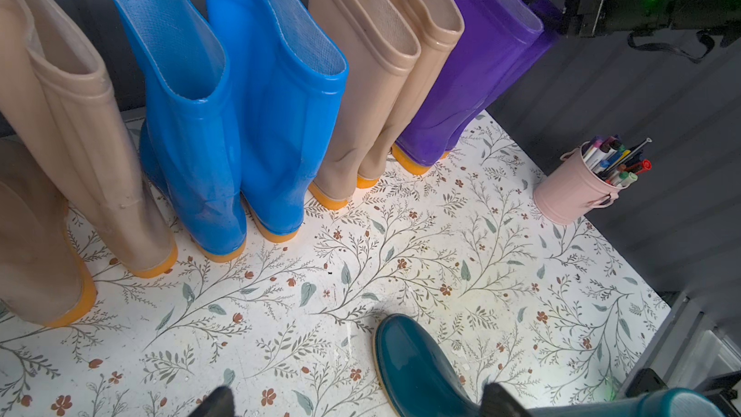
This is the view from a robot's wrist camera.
<question>What's the lateral misalignment of the purple boot at 503,28 relative to the jaws?
A: right by 16.4 cm
B: left by 16.4 cm</question>
<answer>A</answer>
<question>on the wrist cam picture how far up or down is the blue boot at 189,148 from where the fingers aim
A: up by 3.5 cm
B: down by 3.5 cm</question>
<answer>A</answer>
<question>How far should the hand move laterally to line up with the blue boot at 189,148?
A: left by 11.6 cm
B: right by 11.6 cm</question>
<answer>A</answer>
<question>What advance is still needed to bring the fingertips level with the purple boot at 503,28?
A: 72.3 cm
B: 33.3 cm</question>
<answer>B</answer>
<question>In the gripper's own coordinates, how far up or down is the purple boot at 503,28 from its approach axis?
A: down by 11.6 cm
B: up by 11.6 cm</question>
<answer>B</answer>
